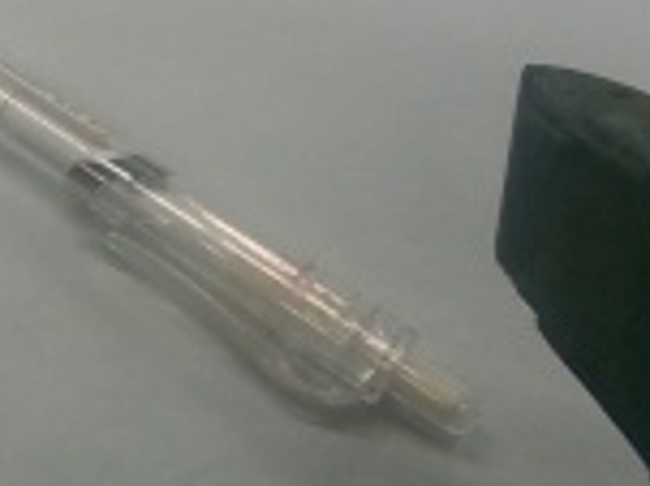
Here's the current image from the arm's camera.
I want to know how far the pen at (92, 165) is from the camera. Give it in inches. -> 5.8
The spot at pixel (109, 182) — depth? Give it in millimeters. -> 147
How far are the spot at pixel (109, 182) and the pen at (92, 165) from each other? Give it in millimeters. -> 4
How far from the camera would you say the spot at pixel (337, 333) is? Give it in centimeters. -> 14.0
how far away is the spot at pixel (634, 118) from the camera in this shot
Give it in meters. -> 0.092
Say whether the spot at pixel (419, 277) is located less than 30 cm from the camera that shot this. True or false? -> true
